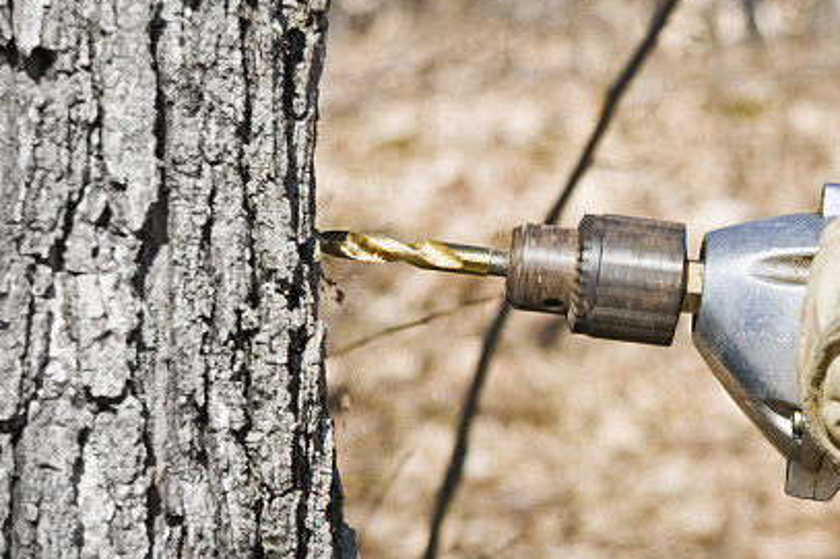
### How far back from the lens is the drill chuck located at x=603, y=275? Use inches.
30.0 in

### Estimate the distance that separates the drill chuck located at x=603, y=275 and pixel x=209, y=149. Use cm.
15.0 cm

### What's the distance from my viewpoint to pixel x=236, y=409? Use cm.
72.0 cm

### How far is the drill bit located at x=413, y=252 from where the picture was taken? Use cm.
77.5 cm

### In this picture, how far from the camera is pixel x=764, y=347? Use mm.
757 mm

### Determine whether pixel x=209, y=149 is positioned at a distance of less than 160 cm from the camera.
yes

